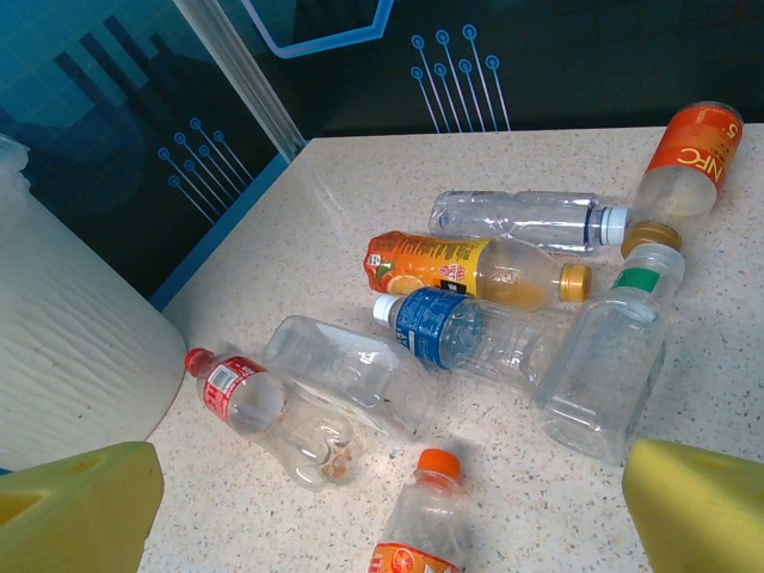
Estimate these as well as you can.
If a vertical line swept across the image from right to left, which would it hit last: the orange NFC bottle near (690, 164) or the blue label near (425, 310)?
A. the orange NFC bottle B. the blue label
B. the blue label
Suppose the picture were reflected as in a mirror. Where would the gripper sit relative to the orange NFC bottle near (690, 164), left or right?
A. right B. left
A. right
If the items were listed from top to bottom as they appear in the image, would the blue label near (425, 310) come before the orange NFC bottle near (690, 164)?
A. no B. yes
A. no
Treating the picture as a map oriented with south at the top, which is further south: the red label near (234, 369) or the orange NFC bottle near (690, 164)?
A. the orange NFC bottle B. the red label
A. the orange NFC bottle
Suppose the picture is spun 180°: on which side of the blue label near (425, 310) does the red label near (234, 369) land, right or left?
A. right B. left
A. right
